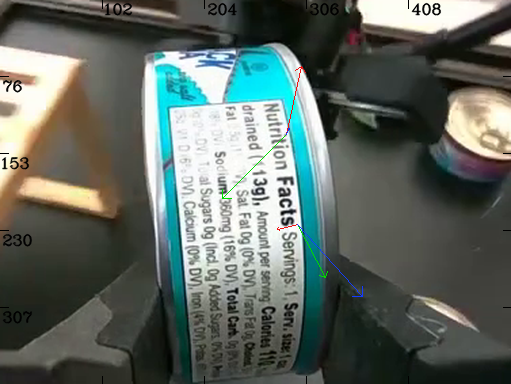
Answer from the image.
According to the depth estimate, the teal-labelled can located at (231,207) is 7.9 centimeters from the camera.
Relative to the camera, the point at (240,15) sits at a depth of 21.1 centimeters.
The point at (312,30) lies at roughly 23.0 centimeters from the camera.
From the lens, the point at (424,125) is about 22.0 centimeters away.
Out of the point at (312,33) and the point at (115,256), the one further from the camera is the point at (115,256).
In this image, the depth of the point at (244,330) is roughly 8.3 centimeters.
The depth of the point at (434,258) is 38.6 centimeters.
